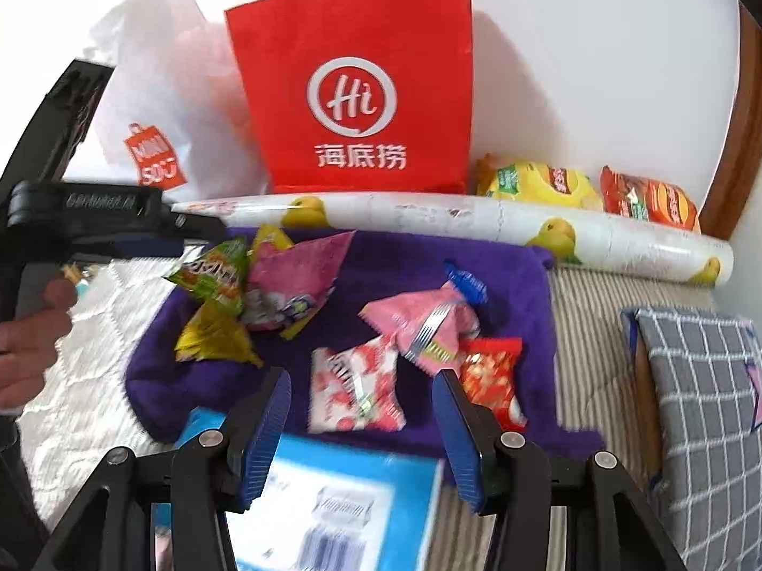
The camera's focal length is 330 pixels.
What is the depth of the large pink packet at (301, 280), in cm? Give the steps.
True size ≈ 7.0 cm
Opposite edges: (254, 262), (331, 292)
Size in the image = √((331 - 254)² + (292 - 262)²) = 83 px
Depth = focal length × true size / size in the image = 330 × 7.0 / 83 = 27.8 cm
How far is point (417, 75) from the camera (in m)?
0.24
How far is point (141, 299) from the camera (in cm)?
34.6
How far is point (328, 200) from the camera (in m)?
0.32
